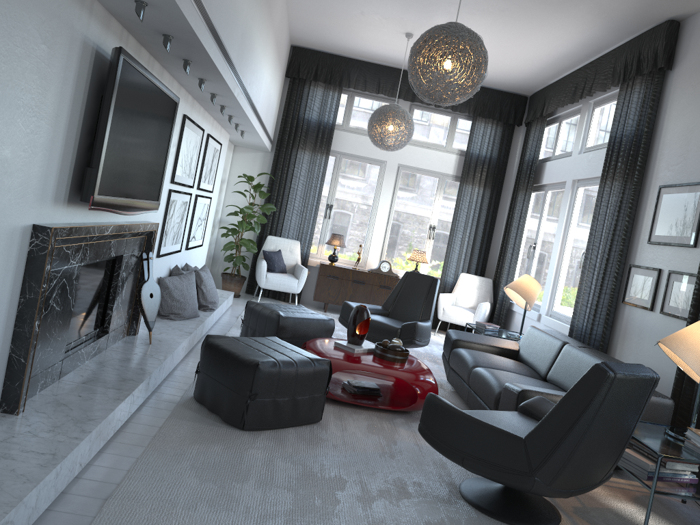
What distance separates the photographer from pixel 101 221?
318cm

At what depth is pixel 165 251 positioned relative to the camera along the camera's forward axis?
185 inches

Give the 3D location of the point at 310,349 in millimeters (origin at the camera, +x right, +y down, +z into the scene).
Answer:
(-272, 758, 4117)

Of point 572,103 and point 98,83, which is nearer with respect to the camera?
point 98,83

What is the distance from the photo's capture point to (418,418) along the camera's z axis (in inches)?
154

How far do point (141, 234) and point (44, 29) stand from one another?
175 cm

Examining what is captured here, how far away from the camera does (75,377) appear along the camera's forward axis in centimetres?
301

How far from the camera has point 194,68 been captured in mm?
3601

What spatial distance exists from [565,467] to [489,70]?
18.7 ft

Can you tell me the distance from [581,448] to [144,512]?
169 cm

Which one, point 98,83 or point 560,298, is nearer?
point 98,83

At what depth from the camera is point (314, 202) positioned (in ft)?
26.1

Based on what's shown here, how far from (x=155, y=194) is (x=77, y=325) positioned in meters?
0.92

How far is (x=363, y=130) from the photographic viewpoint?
8.08 metres

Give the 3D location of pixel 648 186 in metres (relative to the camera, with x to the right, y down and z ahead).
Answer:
(2.44, -0.42, 4.95)

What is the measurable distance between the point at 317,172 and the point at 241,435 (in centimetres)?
520

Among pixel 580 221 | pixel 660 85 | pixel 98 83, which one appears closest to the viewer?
pixel 98 83

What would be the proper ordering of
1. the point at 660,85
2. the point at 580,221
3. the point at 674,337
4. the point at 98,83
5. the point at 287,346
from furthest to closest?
the point at 580,221
the point at 660,85
the point at 287,346
the point at 674,337
the point at 98,83

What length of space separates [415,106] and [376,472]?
235 inches

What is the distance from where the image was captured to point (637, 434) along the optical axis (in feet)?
9.93

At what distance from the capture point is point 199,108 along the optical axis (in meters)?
4.99

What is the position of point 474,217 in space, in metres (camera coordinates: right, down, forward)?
(1.66, -0.27, 8.08)

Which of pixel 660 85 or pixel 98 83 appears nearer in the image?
pixel 98 83
